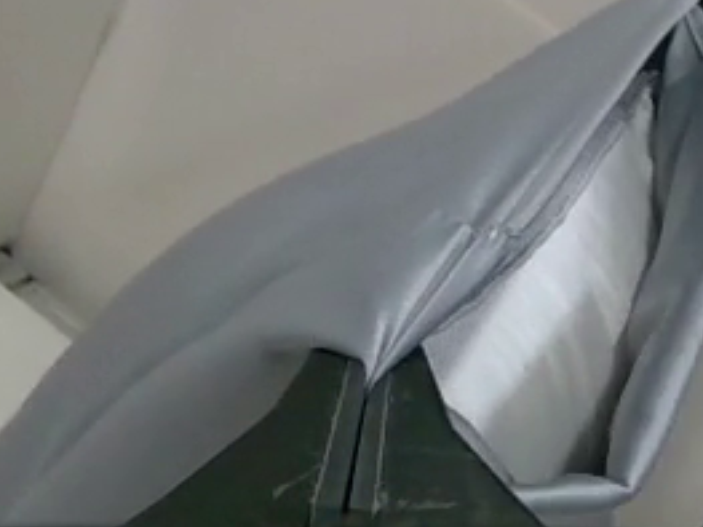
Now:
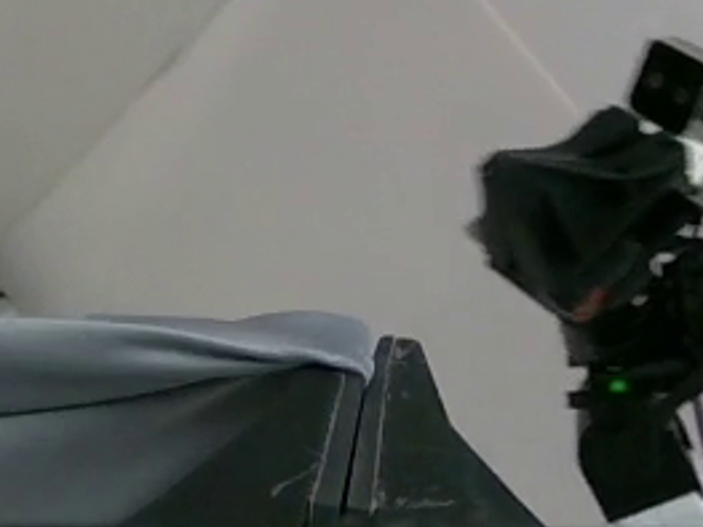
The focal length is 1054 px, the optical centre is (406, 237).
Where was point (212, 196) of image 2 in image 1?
[180, 140]
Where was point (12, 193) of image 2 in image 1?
[7, 183]
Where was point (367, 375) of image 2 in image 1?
on the gripper
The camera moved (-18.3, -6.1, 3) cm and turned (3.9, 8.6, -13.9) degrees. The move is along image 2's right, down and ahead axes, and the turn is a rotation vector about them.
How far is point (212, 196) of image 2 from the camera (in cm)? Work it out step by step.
Same point in image 1: (180, 140)
Lens distortion: small
Without the rotation = (180, 140) rotated by (-3.9, -8.6, 13.9) degrees = (34, 136)
Disparity in x = 34 − 212 = -178 px
Pixels from centre = 34 − 406 = -372 px
Depth = (focal length × move right − pixels from centre × move ahead) / disparity = (1054 × (-18.3) − (-372) × 3) / (-178) = (-19288.2 − (-1116)) / (-178) = -18172.2 / (-178) = 102.1 cm
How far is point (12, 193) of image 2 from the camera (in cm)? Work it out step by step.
Same point in image 1: (7, 183)
Lens distortion: small
Without the rotation = (7, 183) rotated by (-3.9, -8.6, 13.9) degrees = (-164, 132)
Disparity in x = -164 − 12 = -176 px
Pixels from centre = -164 − 406 = -570 px
Depth = (focal length × move right − pixels from centre × move ahead) / disparity = (1054 × (-18.3) − (-570) × 3) / (-176) = (-19288.2 − (-1710)) / (-176) = -17578.2 / (-176) = 99.9 cm
